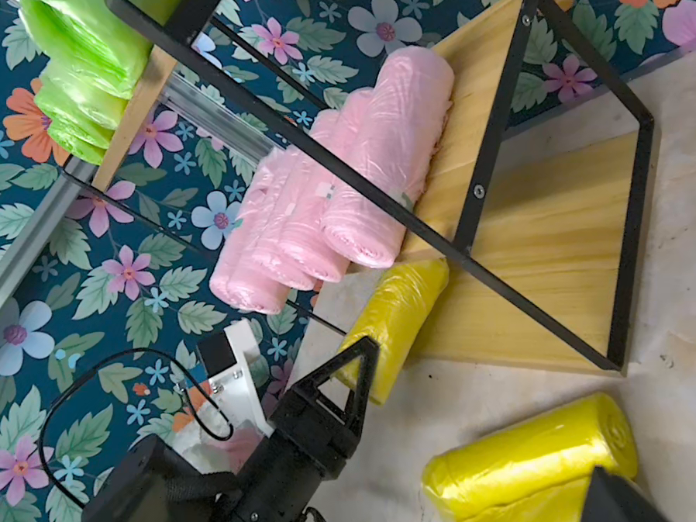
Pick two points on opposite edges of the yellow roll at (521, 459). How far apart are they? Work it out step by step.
Physical size ≈ 14.5 cm
Edge pixels: (423, 485), (631, 432)
Apparent size = √((631 - 423)² + (485 - 432)²) = 215 px
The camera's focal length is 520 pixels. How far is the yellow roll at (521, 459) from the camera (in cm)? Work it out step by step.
Distance from the camera = focal length · physical size / apparent size = 520 · 14.5 / 215 = 35.1 cm
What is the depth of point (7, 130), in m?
0.684
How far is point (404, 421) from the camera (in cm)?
51.2
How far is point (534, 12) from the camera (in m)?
0.357
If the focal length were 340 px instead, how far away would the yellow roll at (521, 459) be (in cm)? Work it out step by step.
Distance from the camera = focal length · physical size / apparent size = 340 · 14.5 / 215 = 22.9 cm
